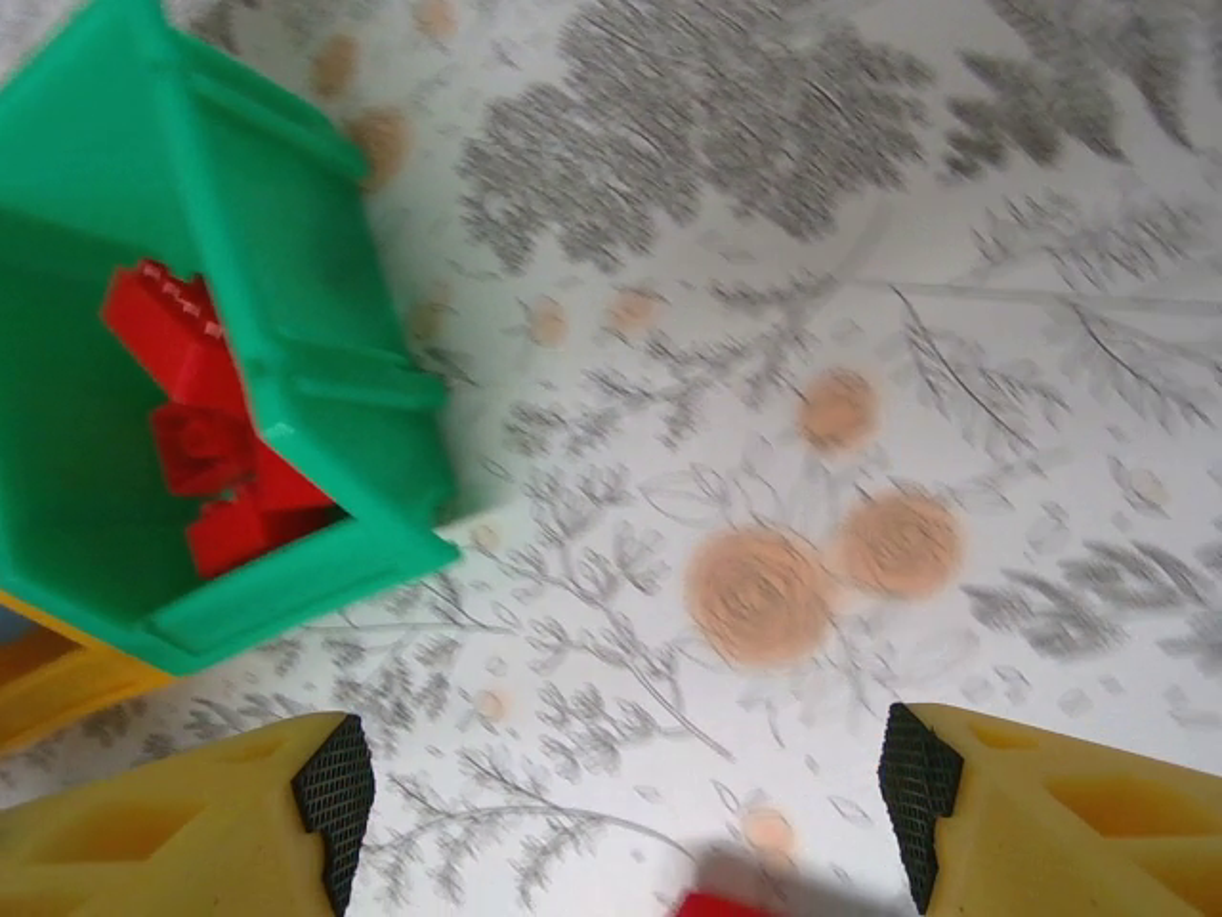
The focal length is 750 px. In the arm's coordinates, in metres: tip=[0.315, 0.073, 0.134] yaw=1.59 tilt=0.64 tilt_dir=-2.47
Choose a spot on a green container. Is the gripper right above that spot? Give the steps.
Green container: at (146, 148)
Spot straight below the gripper: (804, 608)
Gap right in the picture ≈ -0.204 m
Gap up in the picture ≈ 0.152 m
Picture right, in the arm's axes = (cos(yaw), sin(yaw)) = (cos(1.59), sin(1.59)) = (-0.019, 1.000)
Picture up, in the arm's axes = (-sin(yaw), cos(yaw)) = (-1.000, -0.019)
Move = gap right × picture right + gap up × picture up = -0.204 × (-0.019, 1.000) + 0.152 × (-1.000, -0.019) = (-0.148, -0.207) m
New position = tip + move = (0.315, 0.073) + (-0.148, -0.207) = (0.167, -0.134) m
Length of the move = √((-0.148)² + (-0.207)²) = 0.254 m
Lined up (within 0.02 m)? 0.254 ≥ 0.02, so no
